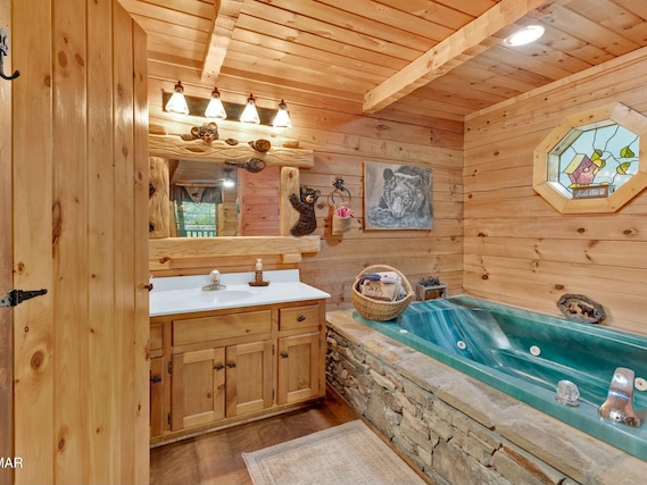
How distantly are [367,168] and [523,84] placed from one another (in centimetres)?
135

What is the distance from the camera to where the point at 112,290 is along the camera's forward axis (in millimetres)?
1132

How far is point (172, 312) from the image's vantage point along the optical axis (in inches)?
69.3

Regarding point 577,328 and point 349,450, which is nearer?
point 349,450

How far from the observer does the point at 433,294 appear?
2.98 metres

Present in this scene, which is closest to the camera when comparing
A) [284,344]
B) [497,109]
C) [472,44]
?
[472,44]

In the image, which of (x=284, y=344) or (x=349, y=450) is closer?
(x=349, y=450)

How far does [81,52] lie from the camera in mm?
983

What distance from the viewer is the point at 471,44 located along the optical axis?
1722 mm

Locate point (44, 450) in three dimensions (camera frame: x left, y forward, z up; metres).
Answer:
(0.70, 0.85, -0.52)

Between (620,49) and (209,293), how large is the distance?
9.98 ft

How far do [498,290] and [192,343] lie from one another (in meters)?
2.58

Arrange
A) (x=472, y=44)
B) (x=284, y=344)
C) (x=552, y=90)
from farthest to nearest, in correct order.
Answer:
1. (x=552, y=90)
2. (x=284, y=344)
3. (x=472, y=44)

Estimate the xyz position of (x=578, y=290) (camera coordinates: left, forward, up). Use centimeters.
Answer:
(-188, 234, -35)

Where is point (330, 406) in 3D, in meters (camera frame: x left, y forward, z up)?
(-0.05, 2.18, -1.09)

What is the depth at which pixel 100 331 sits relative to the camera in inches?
42.2

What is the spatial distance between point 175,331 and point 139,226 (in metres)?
0.75

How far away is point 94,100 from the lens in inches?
41.2

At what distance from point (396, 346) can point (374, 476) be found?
643mm

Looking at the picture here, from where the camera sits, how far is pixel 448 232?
321cm

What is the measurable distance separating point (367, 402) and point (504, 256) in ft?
6.07

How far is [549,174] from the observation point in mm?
2500
